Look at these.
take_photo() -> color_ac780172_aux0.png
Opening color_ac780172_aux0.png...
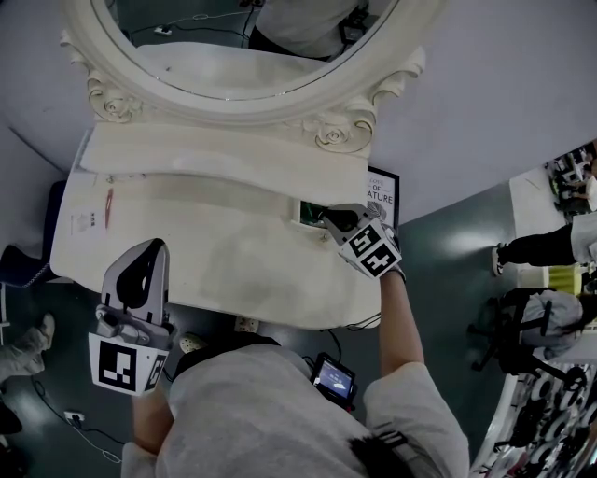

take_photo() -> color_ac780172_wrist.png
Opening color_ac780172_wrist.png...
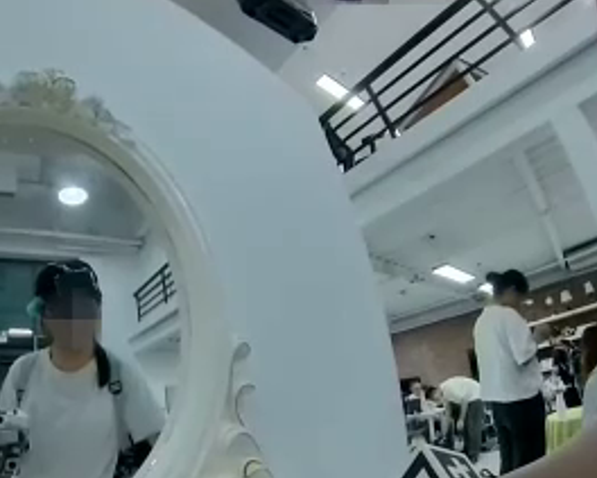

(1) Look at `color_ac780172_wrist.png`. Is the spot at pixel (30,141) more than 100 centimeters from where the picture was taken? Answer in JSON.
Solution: {"result": false}
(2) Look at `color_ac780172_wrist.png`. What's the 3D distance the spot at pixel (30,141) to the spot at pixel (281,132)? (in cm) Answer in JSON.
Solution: {"result_cm": 68.8}
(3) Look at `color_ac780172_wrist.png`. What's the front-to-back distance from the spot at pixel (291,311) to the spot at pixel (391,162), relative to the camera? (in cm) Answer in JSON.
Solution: {"result_cm": 245.0}
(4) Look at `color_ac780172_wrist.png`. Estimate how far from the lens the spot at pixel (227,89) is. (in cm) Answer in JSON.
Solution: {"result_cm": 89.7}
